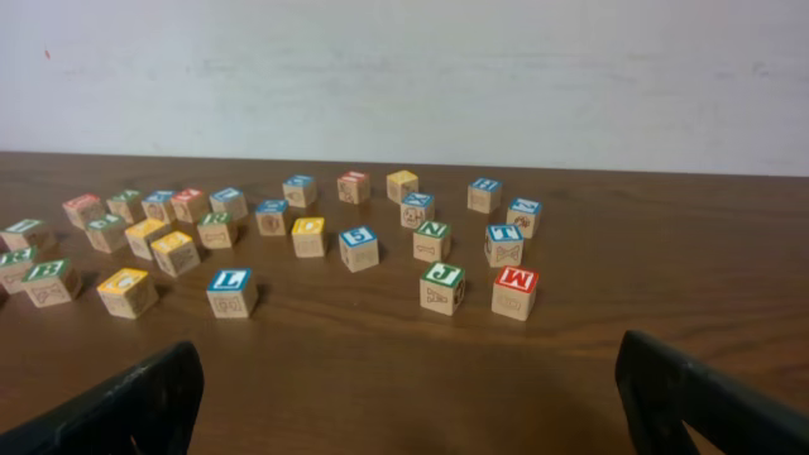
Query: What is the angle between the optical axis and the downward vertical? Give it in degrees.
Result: 58 degrees.
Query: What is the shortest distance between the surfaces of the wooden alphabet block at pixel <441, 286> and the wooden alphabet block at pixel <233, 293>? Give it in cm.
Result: 15 centimeters.
